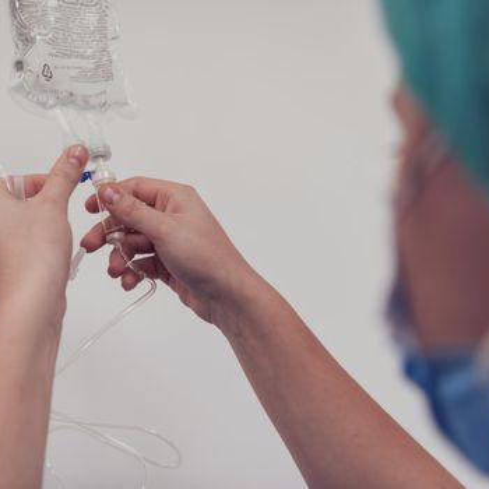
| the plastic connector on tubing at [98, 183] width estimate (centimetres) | 2.1 |
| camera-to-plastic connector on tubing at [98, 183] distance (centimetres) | 71.5 |
